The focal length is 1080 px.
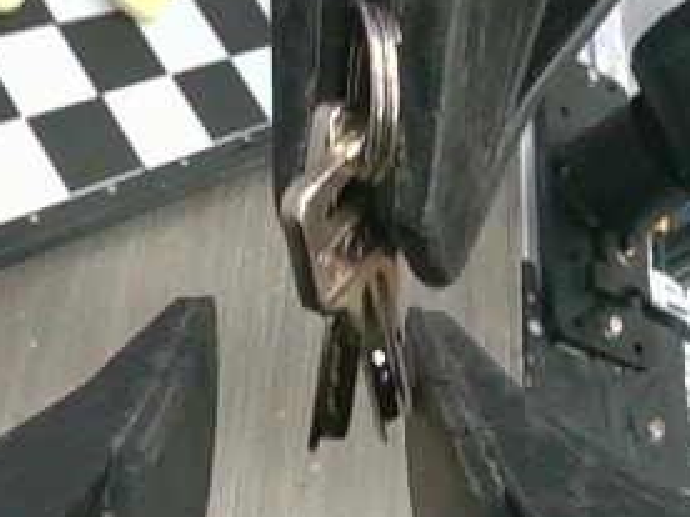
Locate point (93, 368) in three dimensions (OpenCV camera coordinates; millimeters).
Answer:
(-92, 40, 398)

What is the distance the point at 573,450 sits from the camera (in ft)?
0.310

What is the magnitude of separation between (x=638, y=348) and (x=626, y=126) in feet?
0.378

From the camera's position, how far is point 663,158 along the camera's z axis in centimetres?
54.3

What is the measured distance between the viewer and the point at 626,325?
1.856ft

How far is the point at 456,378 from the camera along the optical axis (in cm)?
11.2

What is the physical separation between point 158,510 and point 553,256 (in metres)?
0.485

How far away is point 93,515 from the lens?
3.04 inches

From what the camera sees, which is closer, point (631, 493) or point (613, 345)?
point (631, 493)

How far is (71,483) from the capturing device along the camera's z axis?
8.5 cm

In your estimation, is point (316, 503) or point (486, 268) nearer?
point (316, 503)

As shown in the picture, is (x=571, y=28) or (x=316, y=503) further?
(x=316, y=503)

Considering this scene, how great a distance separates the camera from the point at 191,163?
0.439m

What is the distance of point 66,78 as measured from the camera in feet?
1.386

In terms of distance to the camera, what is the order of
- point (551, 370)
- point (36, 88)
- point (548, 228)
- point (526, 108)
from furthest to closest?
point (548, 228)
point (551, 370)
point (36, 88)
point (526, 108)

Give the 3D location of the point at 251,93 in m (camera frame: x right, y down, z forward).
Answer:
(-0.042, -0.073, 0.475)

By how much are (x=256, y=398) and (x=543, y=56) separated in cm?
31.7

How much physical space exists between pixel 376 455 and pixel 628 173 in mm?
213

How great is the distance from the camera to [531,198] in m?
0.580

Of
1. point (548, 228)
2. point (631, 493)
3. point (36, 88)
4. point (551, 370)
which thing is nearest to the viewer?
point (631, 493)

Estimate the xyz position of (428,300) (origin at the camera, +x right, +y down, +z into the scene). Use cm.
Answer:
(3.9, 1.9, 50.5)

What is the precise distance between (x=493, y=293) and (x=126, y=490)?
18.04 inches

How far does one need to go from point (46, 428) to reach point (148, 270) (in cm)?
33.4
